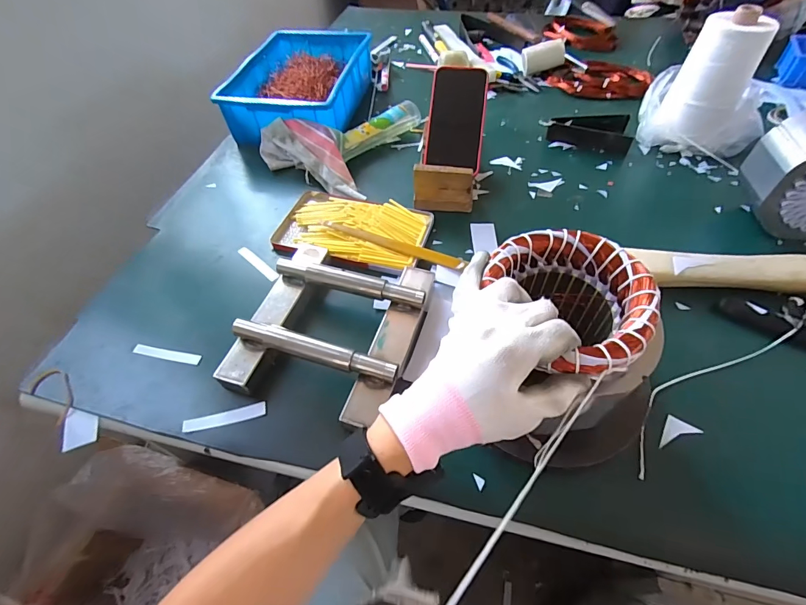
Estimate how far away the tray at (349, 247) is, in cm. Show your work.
Opposite edges: (284, 218), (424, 244)
True size ≈ 19.7 cm
Size in pixels = √((424 - 284)² + (244 - 218)²) = 142 px
Focal length ≈ 400 px
Depth = focal length × true size / size in pixels = 400 × 19.7 / 142 = 55.5 cm
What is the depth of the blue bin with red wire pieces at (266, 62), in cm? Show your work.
Opposite edges: (210, 100), (371, 68)
True size ≈ 30.3 cm
Size in pixels = √((371 - 210)² + (100 - 68)²) = 164 px
Depth = focal length × true size / size in pixels = 400 × 30.3 / 164 = 73.9 cm
